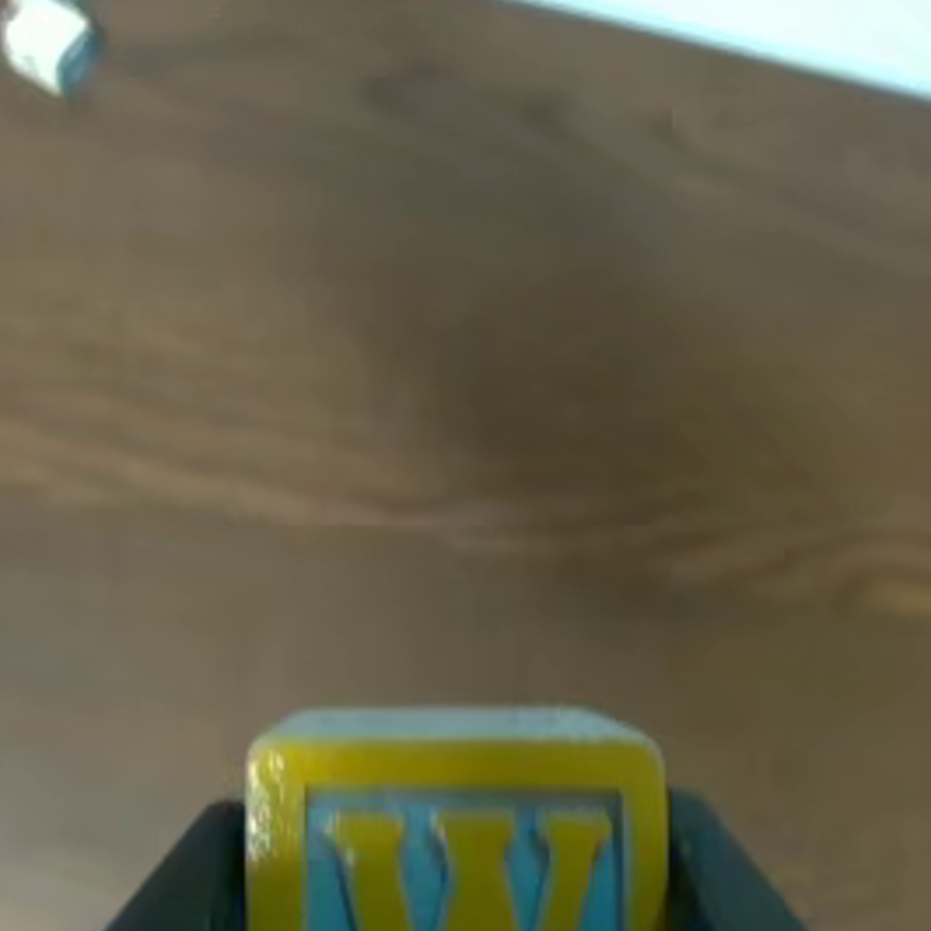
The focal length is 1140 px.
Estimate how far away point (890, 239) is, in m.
0.688
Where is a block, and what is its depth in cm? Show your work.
Location: (453, 827)
Edge pixels: (250, 910), (663, 910)
Span in pixels = 663 - 250 = 413 px
Real span ≈ 3.0 cm
Depth = focal length * real span / span in pixels = 1140 * 3.0 / 413 = 8.3 cm
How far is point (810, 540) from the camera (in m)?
0.603
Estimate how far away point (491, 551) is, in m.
0.561
